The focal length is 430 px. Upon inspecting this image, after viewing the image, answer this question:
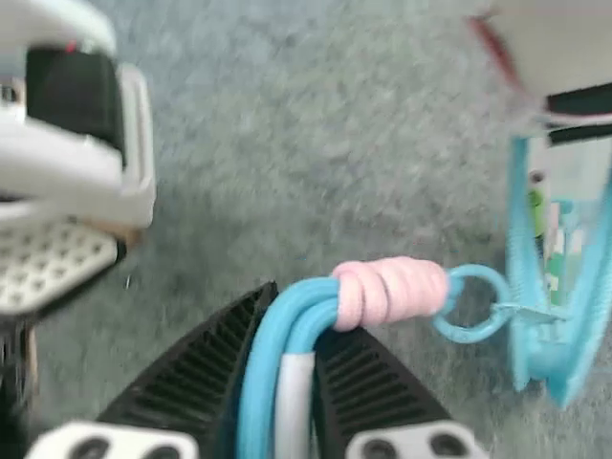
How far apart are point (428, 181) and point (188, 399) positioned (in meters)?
0.272

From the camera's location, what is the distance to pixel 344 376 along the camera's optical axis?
96mm

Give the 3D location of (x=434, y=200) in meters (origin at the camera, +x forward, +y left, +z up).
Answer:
(0.320, -0.098, 0.018)

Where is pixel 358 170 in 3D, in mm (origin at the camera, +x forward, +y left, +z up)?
(307, -40, 39)

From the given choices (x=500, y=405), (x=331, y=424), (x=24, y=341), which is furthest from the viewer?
(x=500, y=405)

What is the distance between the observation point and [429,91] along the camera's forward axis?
0.351 m

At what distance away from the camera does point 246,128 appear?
11.44 inches

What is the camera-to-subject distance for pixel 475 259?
1.031 ft

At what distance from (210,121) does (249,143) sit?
28 mm

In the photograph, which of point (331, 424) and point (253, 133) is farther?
point (253, 133)

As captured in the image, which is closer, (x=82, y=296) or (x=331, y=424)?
(x=331, y=424)

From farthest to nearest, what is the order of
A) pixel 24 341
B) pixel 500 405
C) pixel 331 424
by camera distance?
pixel 500 405
pixel 24 341
pixel 331 424

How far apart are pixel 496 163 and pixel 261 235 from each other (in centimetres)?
20.5

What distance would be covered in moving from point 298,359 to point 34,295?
0.169m

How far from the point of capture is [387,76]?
341 millimetres

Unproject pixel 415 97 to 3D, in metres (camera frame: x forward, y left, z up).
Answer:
(0.345, -0.090, 0.102)

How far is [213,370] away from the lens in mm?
97

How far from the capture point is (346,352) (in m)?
0.103

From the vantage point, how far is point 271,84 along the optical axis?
30.6 cm

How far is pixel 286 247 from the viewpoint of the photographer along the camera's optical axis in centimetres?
27.6

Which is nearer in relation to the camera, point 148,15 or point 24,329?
point 24,329

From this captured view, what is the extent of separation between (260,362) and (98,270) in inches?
6.51

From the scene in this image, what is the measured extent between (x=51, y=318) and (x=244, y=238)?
112 mm
